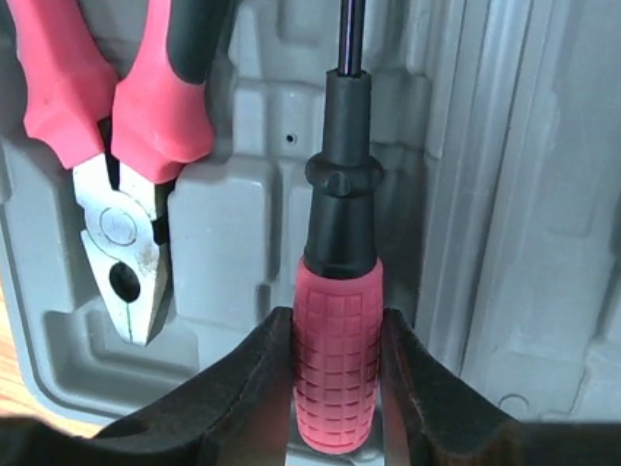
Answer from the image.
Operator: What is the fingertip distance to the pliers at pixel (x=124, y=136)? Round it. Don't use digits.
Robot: seven centimetres
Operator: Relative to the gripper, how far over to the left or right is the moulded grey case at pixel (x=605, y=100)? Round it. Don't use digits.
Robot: six centimetres right
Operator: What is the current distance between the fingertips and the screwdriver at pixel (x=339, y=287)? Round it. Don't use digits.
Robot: three centimetres
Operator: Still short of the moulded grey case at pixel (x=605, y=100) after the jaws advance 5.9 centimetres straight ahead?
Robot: no
